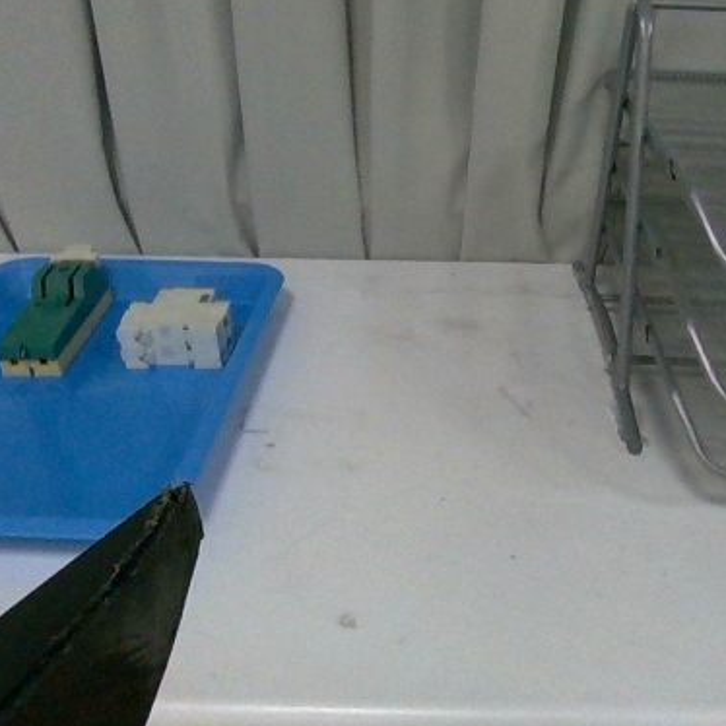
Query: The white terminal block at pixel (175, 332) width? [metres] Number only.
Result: 0.083
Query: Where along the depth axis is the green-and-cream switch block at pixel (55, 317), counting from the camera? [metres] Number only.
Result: 0.590
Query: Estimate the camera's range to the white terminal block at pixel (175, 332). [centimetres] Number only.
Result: 56.6
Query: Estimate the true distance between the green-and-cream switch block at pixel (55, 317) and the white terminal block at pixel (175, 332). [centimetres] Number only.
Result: 10.4
